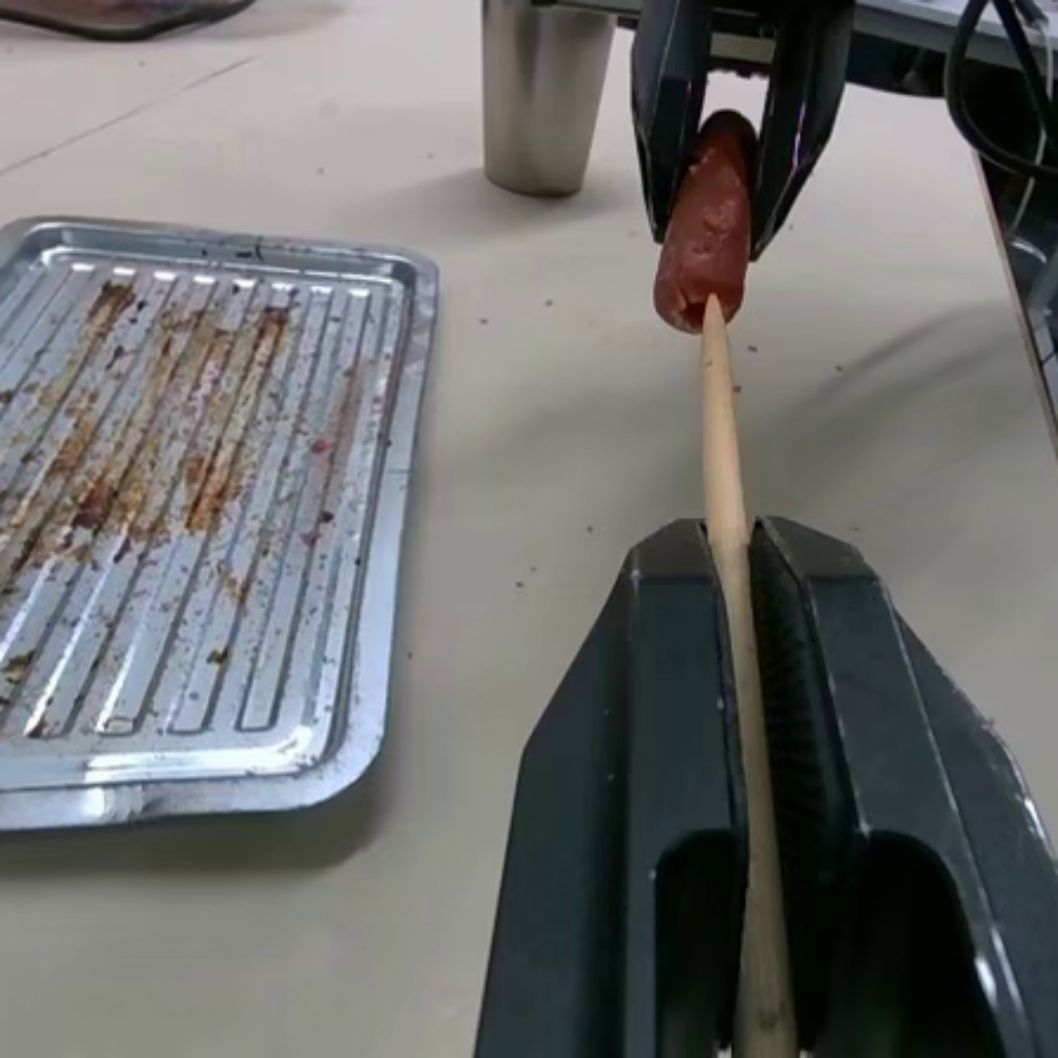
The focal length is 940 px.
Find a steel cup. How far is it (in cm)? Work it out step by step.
Position in the image: (547, 79)
Endpoints: (480, 81), (603, 76)
Apparent size = sqrt((603 - 480)^2 + (81 - 76)^2) = 123 px
True size: about 5.3 cm
Depth = focal length * true size / apparent size = 940 * 5.3 / 123 = 40.5 cm
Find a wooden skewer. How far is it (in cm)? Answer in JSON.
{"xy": [718, 446], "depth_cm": 11.8}
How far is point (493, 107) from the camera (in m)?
0.411
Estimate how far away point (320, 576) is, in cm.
22.1
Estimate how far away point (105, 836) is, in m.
0.170
